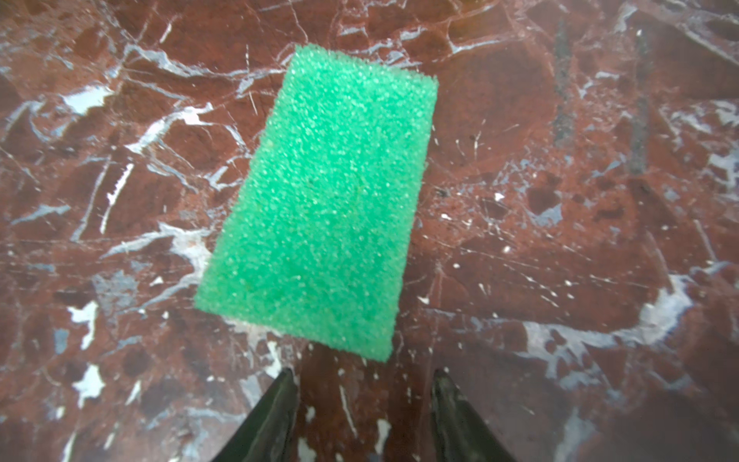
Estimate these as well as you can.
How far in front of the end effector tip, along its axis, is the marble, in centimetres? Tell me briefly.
3.1 cm from the fingertips.
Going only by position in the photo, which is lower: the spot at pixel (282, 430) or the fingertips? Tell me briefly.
The spot at pixel (282, 430) is lower in the photo.
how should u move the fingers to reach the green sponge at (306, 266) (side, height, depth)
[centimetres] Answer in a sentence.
2.1 cm left, 3.5 cm up and 1.7 cm forward to get there.
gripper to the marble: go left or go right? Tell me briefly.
Hmm, right.
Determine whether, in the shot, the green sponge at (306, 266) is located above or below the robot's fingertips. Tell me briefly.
The green sponge at (306, 266) appears above the robot's fingertips in the shot.
